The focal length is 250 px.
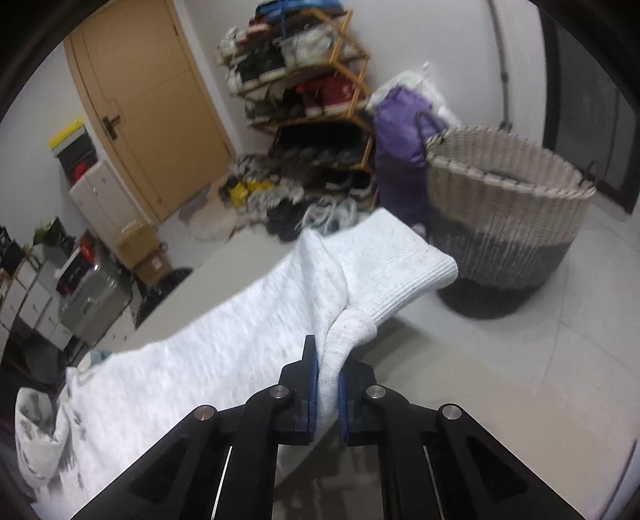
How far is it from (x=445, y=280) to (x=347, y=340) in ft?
0.222

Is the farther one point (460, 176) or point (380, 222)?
point (460, 176)

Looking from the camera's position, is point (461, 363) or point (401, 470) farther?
point (461, 363)

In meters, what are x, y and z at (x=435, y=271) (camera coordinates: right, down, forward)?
(0.060, -0.003, 0.128)

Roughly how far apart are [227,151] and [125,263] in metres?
1.314

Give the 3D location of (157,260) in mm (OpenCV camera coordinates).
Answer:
(-879, -89, 1060)

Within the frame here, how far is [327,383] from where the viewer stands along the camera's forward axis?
0.094m

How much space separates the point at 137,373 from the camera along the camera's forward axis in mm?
158

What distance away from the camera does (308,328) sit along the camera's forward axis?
14.1cm

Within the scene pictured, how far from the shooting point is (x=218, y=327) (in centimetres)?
17.3

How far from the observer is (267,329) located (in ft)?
0.520

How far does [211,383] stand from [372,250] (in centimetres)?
14.0

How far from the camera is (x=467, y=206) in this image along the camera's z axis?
37.0 cm

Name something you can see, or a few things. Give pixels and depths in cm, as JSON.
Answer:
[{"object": "purple bag", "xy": [400, 140], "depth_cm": 62.8}, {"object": "woven laundry basket", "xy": [508, 223], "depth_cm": 33.5}]

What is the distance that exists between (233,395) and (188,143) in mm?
2026

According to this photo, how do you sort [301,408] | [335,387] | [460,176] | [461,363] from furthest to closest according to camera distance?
1. [460,176]
2. [461,363]
3. [335,387]
4. [301,408]

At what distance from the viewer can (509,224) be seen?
0.335 m

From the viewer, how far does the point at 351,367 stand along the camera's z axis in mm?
95
